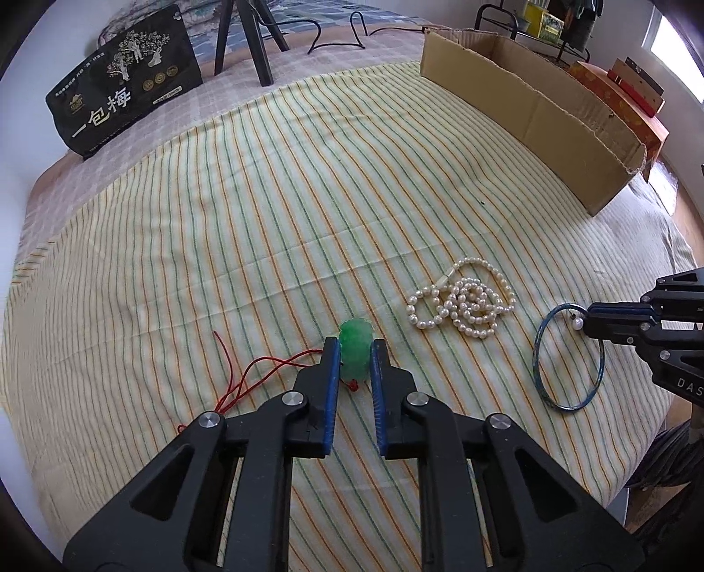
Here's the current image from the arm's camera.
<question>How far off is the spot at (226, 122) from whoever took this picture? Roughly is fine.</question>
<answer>Around 21 centimetres.</answer>
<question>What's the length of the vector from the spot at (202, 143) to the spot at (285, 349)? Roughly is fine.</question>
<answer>Just about 20 centimetres.</answer>
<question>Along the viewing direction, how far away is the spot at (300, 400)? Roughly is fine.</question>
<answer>Close to 7 centimetres.</answer>
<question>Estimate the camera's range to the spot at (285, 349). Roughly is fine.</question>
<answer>Somewhere near 13 centimetres.</answer>
